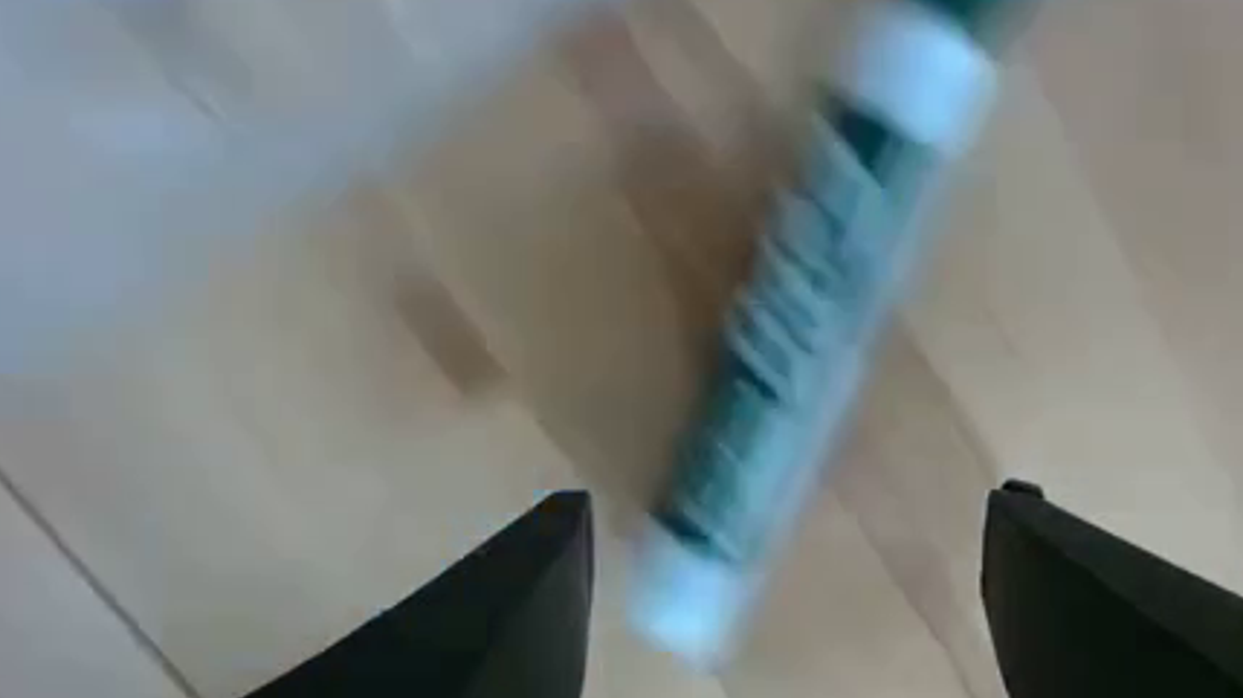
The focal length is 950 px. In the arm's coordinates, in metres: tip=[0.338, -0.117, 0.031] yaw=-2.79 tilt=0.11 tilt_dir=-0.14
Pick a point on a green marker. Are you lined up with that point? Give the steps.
Green marker: pixel (827, 276)
Going straight down, the gripper lands at: (808, 428)
Gap right in the picture: about 0.001 m
Gap up in the picture: about 0.024 m
Picture right, in the arm's axes = (cos(yaw), sin(yaw)) = (cos(-2.79), sin(-2.79)) = (-0.939, -0.344)
Picture up, in the arm's axes = (-sin(yaw), cos(yaw)) = (0.344, -0.939)
Move = gap right * picture right + gap up * picture up = 0.001 * (-0.939, -0.344) + 0.024 * (0.344, -0.939) = (0.007, -0.023) m
Target = tip + move = (0.338, -0.117) + (0.007, -0.023) = (0.345, -0.140) m
Distance to move = sqrt(0.007^2 + (-0.023)^2) = 0.024 m
Lined up (within 0.02 m)? 0.024 >= 0.02, so no
